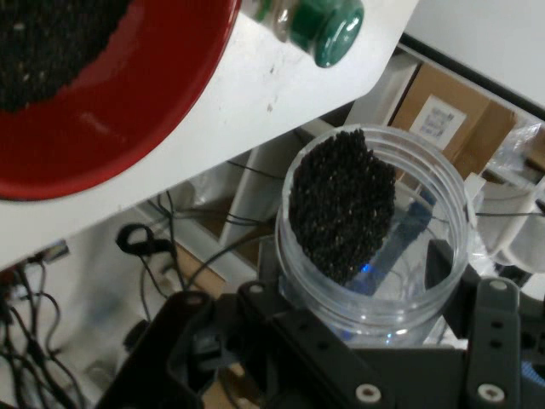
Q1. distance from camera to the spot at pixel x=238, y=102? In centimetres, please. Just the number.
A1. 42.8

Q2. Which one's nearer, the spot at pixel x=64, y=307 or the spot at pixel x=88, y=48?
A2. spot at pixel x=88, y=48

Q3. Measure the straight-line distance from the spot at pixel x=88, y=48 to the spot at pixel x=519, y=15. In centimetres, please. Just the number.
A3. 85.2

Q4. Report the depth value at the spot at pixel x=126, y=89. In centimetres, please. Just the number.
A4. 25.7

Q5. Report the depth value at the spot at pixel x=519, y=15. In centimetres, please. Just the number.
A5. 88.5

Q6. What is the depth value of the spot at pixel x=345, y=316? In centimetres, please. Just the number.
A6. 15.5

